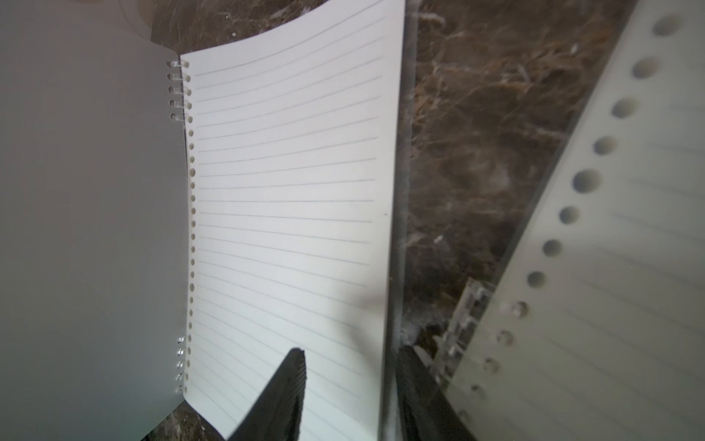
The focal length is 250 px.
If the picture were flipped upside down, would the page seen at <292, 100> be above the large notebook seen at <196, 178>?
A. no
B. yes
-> A
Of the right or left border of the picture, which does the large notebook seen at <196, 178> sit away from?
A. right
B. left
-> A
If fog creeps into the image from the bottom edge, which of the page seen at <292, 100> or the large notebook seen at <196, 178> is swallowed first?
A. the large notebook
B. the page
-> A
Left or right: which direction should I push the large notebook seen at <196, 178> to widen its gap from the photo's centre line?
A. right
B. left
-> B
